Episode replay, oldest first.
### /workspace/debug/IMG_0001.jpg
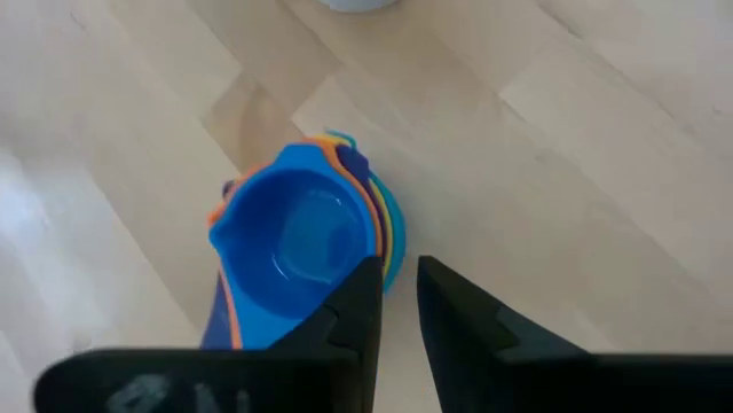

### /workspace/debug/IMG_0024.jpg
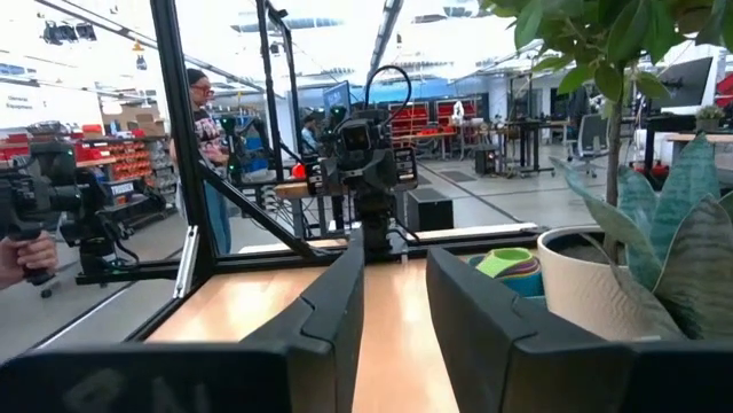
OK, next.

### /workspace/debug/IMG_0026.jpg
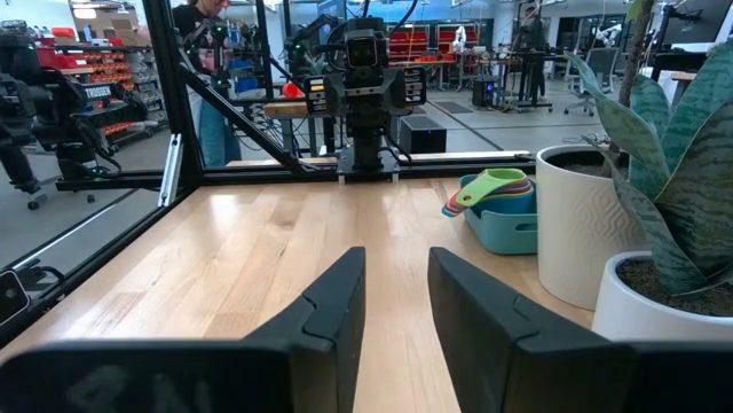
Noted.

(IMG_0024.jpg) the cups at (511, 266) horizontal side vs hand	right
